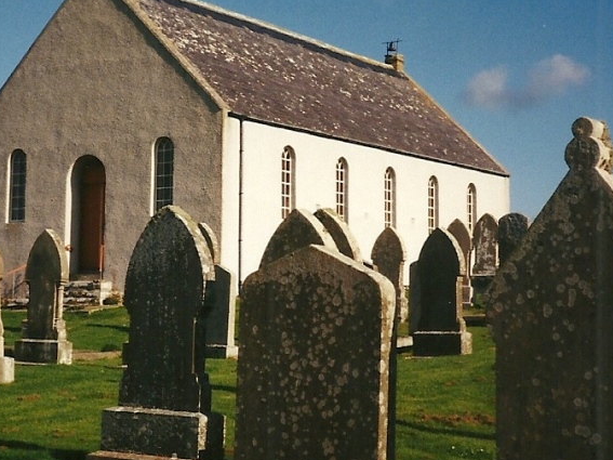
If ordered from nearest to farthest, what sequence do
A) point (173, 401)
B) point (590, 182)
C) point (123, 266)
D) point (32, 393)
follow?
point (590, 182) → point (173, 401) → point (32, 393) → point (123, 266)

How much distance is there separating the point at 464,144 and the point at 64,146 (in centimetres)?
1946

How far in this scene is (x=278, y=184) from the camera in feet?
96.7

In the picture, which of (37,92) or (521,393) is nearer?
(521,393)

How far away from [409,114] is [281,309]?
3576cm

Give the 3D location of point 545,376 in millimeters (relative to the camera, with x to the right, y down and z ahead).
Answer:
(1268, 773, 5222)

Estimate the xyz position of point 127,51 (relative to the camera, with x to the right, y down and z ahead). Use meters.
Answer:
(-5.48, -5.45, 29.08)

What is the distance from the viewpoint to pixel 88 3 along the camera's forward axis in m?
30.2

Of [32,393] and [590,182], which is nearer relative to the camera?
[590,182]

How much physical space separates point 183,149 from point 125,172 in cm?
224

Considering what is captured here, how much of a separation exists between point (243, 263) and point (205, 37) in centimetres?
847

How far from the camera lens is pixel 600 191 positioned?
16.9ft

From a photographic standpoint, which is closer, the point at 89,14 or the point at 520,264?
the point at 520,264

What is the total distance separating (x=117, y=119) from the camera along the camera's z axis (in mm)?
29206

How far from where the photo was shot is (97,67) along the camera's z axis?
97.4ft

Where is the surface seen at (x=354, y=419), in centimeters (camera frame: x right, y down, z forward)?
(27, 106, 550)

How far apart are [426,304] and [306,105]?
55.4ft

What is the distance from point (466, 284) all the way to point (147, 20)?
12390mm

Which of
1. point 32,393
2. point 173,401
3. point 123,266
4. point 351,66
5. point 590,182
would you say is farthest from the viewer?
point 351,66

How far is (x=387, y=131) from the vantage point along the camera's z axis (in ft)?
119

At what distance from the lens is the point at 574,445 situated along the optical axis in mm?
5117

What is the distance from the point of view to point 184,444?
29.4ft

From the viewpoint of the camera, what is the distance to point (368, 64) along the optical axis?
44189 mm
